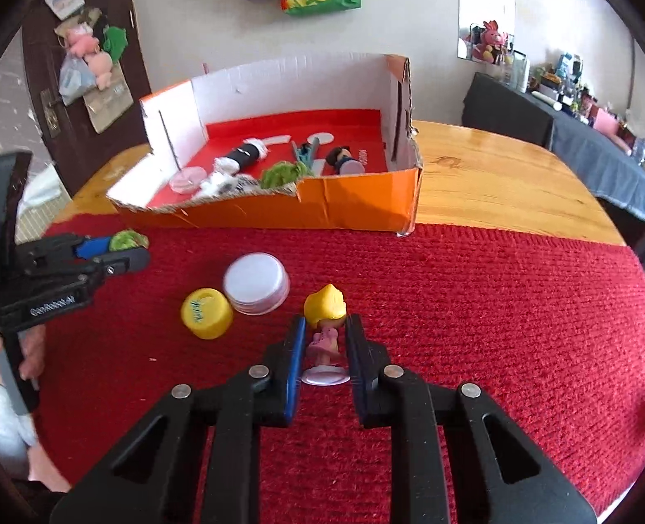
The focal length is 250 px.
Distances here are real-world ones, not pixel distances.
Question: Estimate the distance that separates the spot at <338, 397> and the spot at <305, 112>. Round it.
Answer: 13 in.

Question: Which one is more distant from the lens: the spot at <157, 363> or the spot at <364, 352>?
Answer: The spot at <157, 363>.

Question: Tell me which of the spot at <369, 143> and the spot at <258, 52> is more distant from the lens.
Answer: The spot at <258, 52>.

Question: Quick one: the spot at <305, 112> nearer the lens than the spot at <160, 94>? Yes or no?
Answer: No.

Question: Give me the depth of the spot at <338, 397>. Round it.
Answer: 4 in.

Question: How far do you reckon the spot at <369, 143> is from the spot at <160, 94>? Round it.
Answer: 10 in.

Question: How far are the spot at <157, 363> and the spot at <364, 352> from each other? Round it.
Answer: 5 in.

